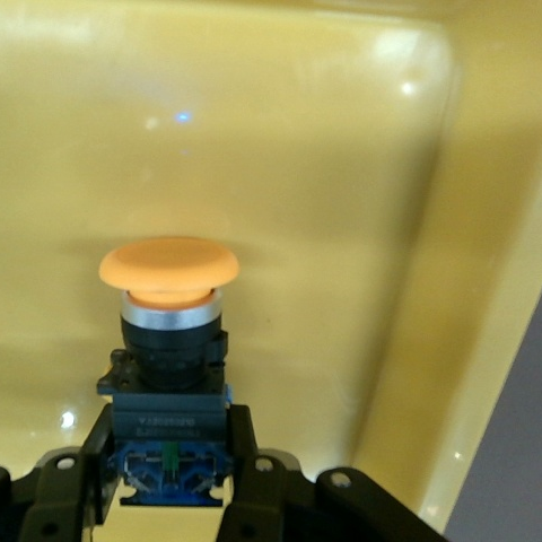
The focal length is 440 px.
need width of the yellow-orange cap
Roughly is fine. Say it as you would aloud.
four centimetres

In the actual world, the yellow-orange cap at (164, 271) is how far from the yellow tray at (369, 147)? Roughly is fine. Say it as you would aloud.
seven centimetres

